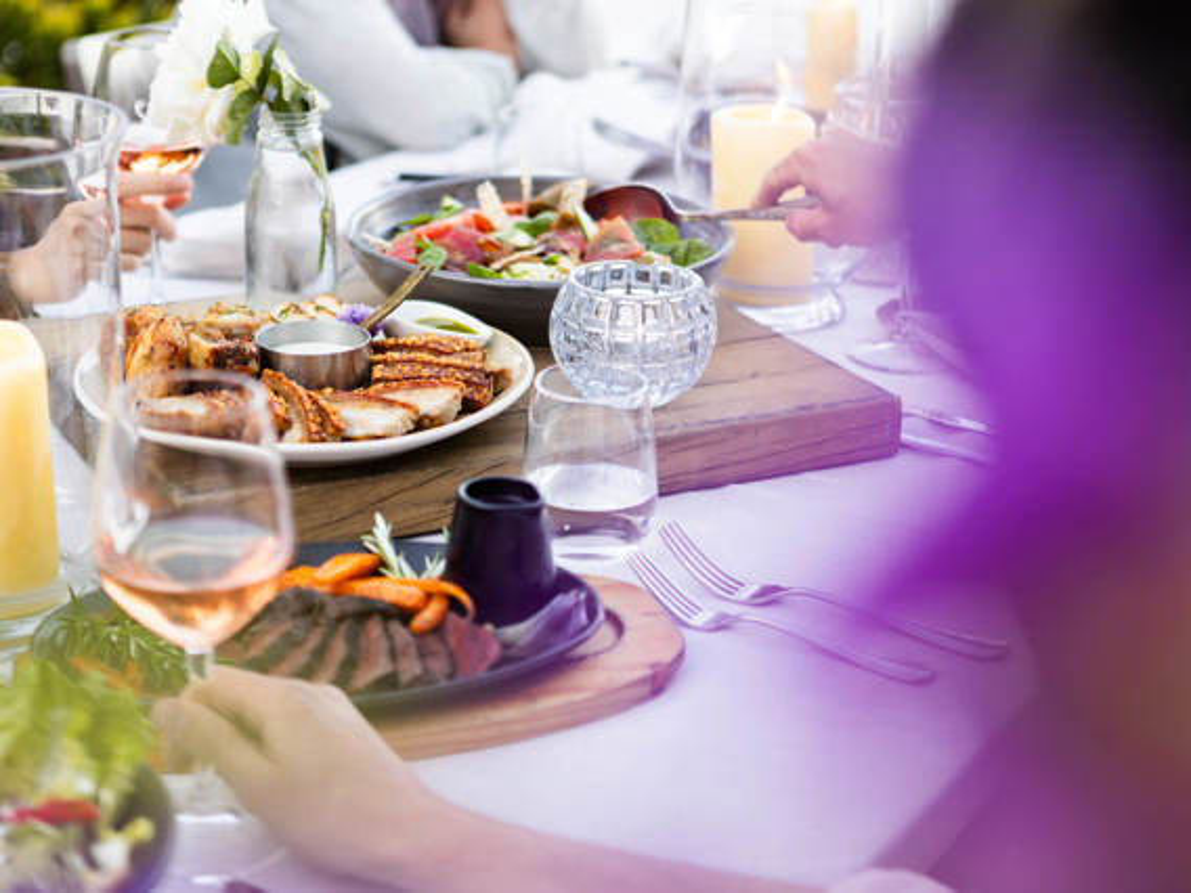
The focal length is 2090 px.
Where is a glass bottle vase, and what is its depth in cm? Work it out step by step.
Position in the image: (290, 212)
Edge pixels: (288, 300), (292, 114)
Size in pixels = sqrt((292 - 288)^2 + (300 - 114)^2) = 186 px
True size ≈ 12.6 cm
Depth = focal length * true size / size in pixels = 2090 * 12.6 / 186 = 141.6 cm
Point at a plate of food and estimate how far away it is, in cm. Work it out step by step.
Position in the image: (347, 627)
Edge pixels: (32, 640), (602, 619)
Size in pixels = sqrt((602 - 32)^2 + (640 - 619)^2) = 570 px
True size ≈ 26.8 cm
Depth = focal length * true size / size in pixels = 2090 * 26.8 / 570 = 98.3 cm
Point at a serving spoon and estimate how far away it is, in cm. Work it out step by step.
Position in the image: (665, 208)
Edge pixels: (583, 202), (816, 206)
Size in pixels = sqrt((816 - 583)^2 + (206 - 202)^2) = 233 px
True size ≈ 17.5 cm
Depth = focal length * true size / size in pixels = 2090 * 17.5 / 233 = 157.0 cm
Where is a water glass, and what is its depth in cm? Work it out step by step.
Position in the image: (592, 462)
Edge pixels: (558, 367), (602, 558)
Size in pixels = sqrt((602 - 558)^2 + (558 - 367)^2) = 196 px
True size ≈ 10.5 cm
Depth = focal length * true size / size in pixels = 2090 * 10.5 / 196 = 112.0 cm
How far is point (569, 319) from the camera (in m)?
1.25
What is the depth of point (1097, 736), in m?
0.88
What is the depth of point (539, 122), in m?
1.88
